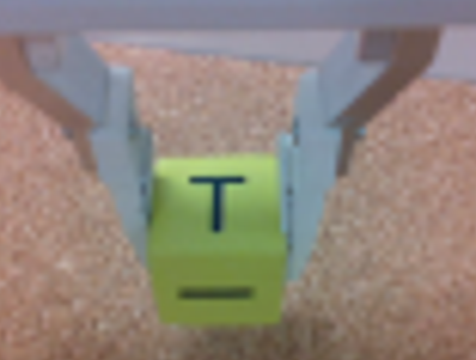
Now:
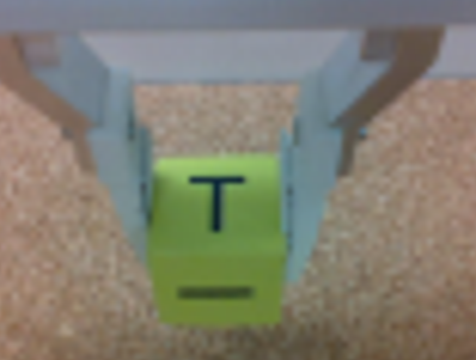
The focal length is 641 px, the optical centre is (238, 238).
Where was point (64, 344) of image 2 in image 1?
[60, 278]
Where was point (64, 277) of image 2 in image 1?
[76, 218]
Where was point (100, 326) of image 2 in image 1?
[98, 267]
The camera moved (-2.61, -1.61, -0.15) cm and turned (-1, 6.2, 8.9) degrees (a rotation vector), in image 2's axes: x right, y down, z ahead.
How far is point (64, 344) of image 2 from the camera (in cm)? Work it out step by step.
Match in image 1: (60, 278)
Lens distortion: small
Without the rotation = (60, 278) rotated by (1, -6.2, -8.9) degrees = (-9, 302)
Shift in x = -9 - 64 = -73 px
Pixels from centre = -9 - 238 = -247 px
Depth = (focal length · move right - pixels from centre · move ahead) / shift = (641 · (-2.61) - (-247) · (-0.15)) / (-73) = (-1673.01 - 37.05) / (-73) = -1710.06 / (-73) = 23.4 cm
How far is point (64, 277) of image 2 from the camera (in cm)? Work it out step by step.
Match in image 1: (76, 218)
Lens distortion: small
Without the rotation = (76, 218) rotated by (1, -6.2, -8.9) degrees = (-2, 238)
Shift in x = -2 - 64 = -66 px
Pixels from centre = -2 - 238 = -240 px
Depth = (focal length · move right - pixels from centre · move ahead) / shift = (641 · (-2.61) - (-240) · (-0.15)) / (-66) = (-1673.01 - 36) / (-66) = -1709.01 / (-66) = 25.9 cm
